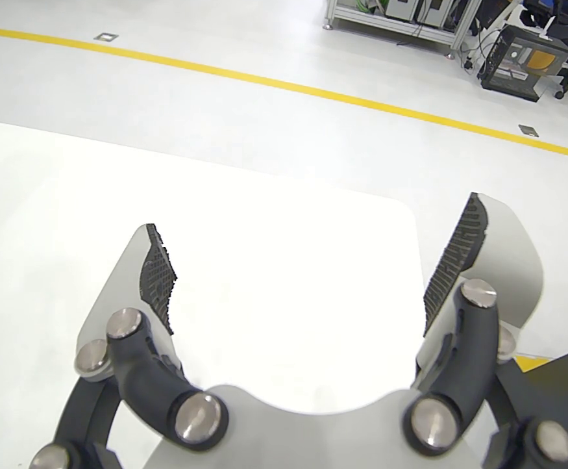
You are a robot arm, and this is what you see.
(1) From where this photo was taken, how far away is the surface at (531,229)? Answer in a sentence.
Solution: Looking through the camera, the surface at (531,229) is about 1.29 m away.
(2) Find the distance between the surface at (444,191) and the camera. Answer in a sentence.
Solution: From the viewpoint of this photo, the surface at (444,191) is 1.40 m away.
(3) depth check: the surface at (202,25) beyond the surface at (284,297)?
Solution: yes
